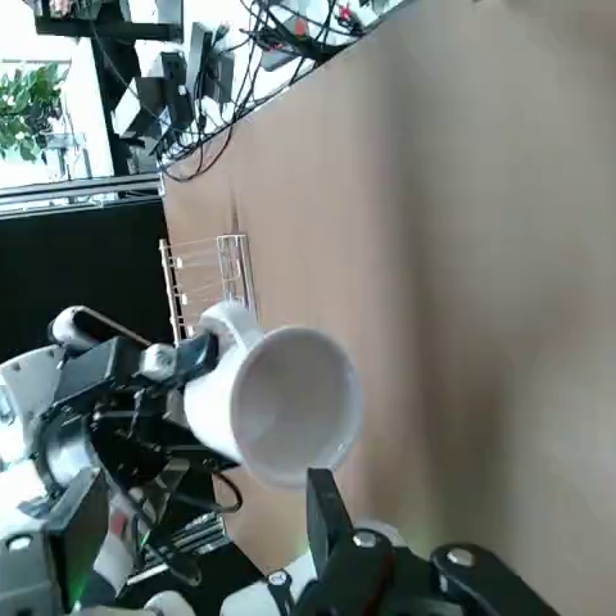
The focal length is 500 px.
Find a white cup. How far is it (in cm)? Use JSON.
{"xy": [277, 407], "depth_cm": 29.6}
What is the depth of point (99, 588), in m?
0.316
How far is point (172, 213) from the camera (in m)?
1.497
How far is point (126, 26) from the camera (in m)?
1.229
